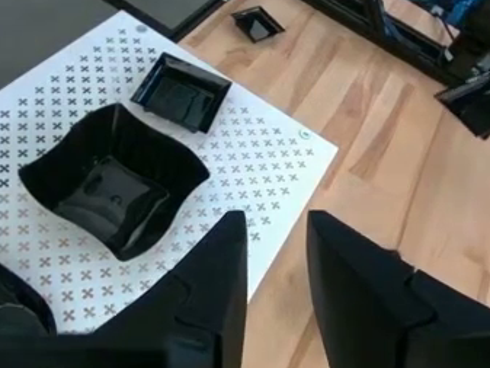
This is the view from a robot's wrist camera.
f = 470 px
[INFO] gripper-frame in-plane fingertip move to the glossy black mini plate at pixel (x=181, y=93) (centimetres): 6.0 to the left and 3.1 down
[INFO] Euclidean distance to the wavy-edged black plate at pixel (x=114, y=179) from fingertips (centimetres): 23.0
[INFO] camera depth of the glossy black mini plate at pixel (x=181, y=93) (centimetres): 37.5
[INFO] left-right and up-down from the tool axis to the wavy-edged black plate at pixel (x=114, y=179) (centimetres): 9.7 to the left and 7.1 down
